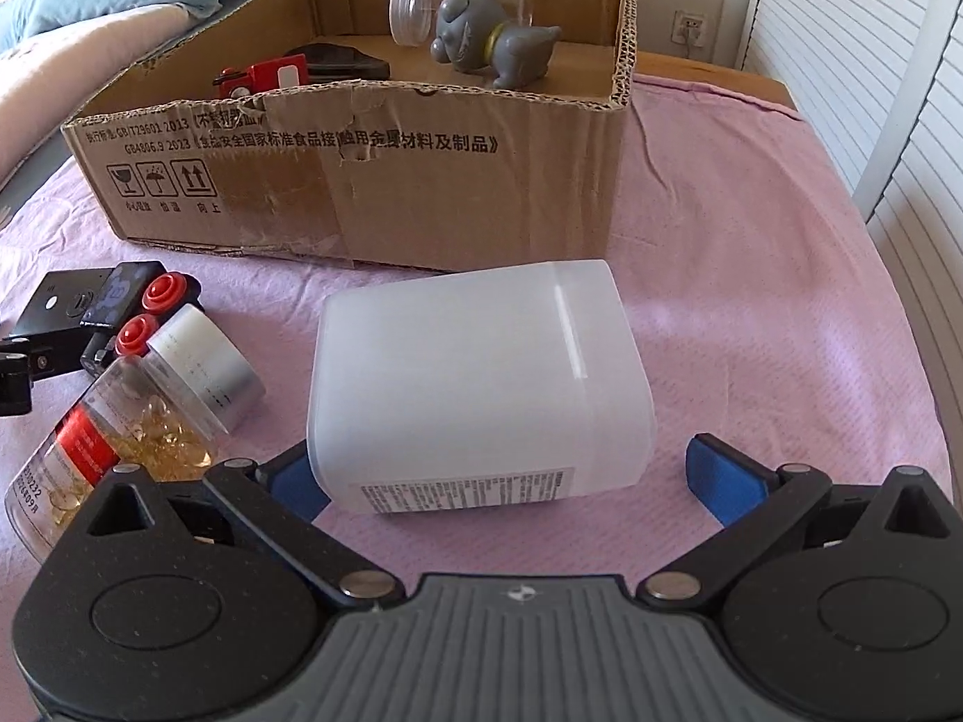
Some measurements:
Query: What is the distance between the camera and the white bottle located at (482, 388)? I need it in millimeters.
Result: 105mm.
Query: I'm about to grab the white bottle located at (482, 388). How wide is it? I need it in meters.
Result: 0.072m.
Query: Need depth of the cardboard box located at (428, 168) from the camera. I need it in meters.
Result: 0.157m.
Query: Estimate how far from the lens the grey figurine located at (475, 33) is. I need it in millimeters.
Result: 251mm.
